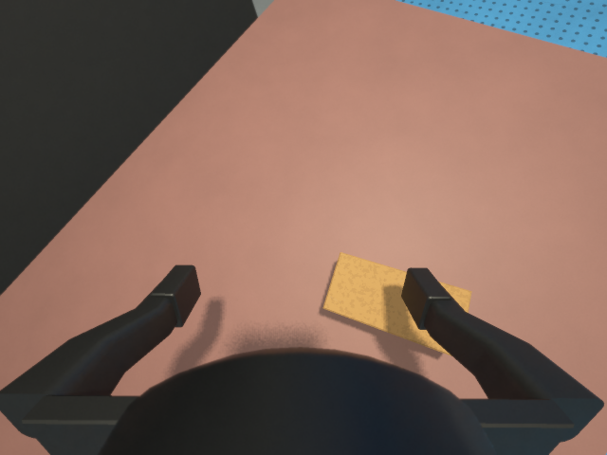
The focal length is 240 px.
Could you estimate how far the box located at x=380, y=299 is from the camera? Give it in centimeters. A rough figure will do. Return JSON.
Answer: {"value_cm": 14}
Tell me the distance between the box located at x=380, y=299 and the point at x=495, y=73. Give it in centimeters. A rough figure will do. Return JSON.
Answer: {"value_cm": 21}
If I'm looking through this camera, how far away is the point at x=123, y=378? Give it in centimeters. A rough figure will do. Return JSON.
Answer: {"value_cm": 18}
